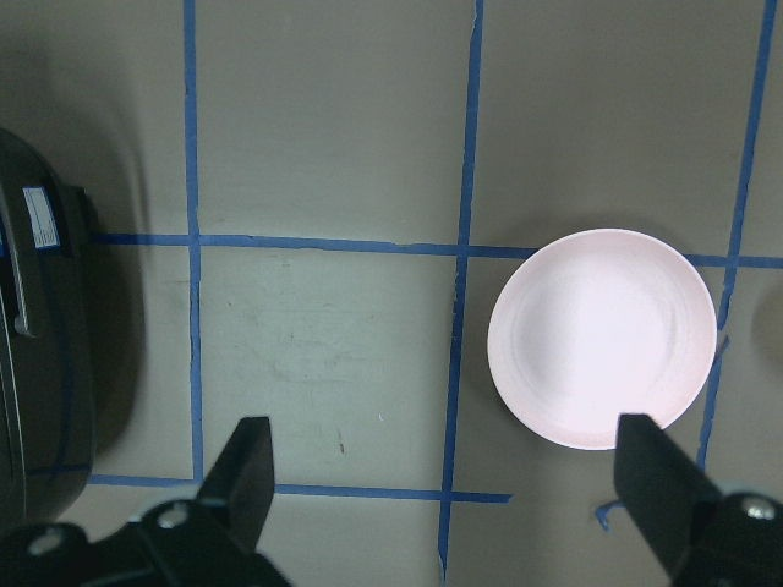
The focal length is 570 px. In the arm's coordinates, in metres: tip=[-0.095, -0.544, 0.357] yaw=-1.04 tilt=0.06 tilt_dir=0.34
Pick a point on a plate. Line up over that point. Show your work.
Plate: pixel (602, 339)
Where the gripper would land: (419, 275)
Gap right in the image ≈ 0.164 m
Gap up in the image ≈ -0.061 m
Image right, in the arm's axes = (cos(yaw), sin(yaw)) = (cos(-1.04), sin(-1.04)) = (0.506, -0.862)
Image up, in the arm's axes = (-sin(yaw), cos(yaw)) = (0.862, 0.506)
Move = gap right × image right + gap up × image up = 0.164 × (0.506, -0.862) + (-0.061) × (0.862, 0.506) = (0.030, -0.172) m
Goal = tip + move = (-0.095, -0.544) + (0.030, -0.172) = (-0.065, -0.716) m
Distance to move = √(0.030² + (-0.172)²) = 0.175 m
Already lined up (within 0.02 m)? 0.175 ≥ 0.02, so no
